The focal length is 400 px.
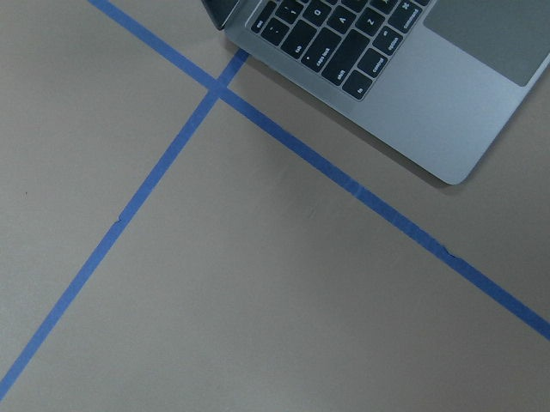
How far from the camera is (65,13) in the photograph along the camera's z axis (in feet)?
1.088

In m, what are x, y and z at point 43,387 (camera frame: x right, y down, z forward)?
(-0.192, 0.150, 0.330)

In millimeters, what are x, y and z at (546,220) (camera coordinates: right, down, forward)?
(194, 9, 284)

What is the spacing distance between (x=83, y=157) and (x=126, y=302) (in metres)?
0.124

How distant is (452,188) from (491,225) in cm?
3.8

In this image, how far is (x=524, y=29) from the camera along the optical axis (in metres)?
0.284

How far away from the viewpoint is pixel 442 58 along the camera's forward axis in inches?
11.45

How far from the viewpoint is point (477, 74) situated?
0.945 ft

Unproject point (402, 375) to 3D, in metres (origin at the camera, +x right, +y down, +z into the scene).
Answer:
(0.094, 0.124, 0.295)

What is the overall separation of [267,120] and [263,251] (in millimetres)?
102

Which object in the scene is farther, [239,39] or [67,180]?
[67,180]

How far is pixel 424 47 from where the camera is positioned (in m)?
0.292

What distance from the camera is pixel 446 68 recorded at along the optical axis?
11.44 inches

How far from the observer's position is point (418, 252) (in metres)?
0.295

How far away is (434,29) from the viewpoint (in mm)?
291

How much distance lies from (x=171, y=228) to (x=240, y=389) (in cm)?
13.7

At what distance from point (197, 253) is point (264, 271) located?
0.181 ft

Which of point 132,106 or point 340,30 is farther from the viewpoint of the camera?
point 132,106

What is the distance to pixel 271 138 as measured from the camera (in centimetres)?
30.9

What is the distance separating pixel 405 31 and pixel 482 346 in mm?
237
